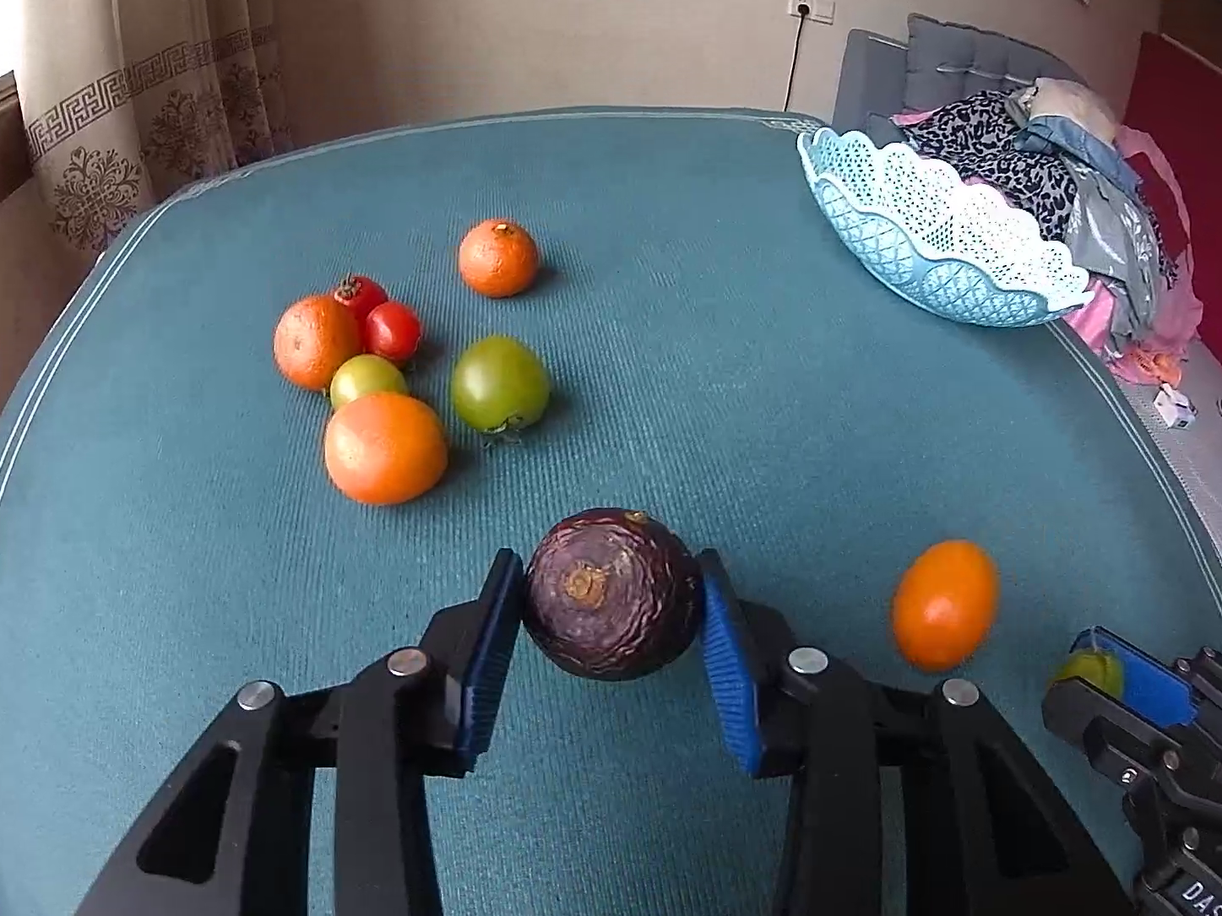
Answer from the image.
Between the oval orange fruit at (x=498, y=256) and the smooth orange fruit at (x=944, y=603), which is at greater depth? oval orange fruit
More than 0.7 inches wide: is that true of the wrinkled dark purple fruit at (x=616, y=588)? Yes.
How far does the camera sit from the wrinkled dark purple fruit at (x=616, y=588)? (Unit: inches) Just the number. 4.1
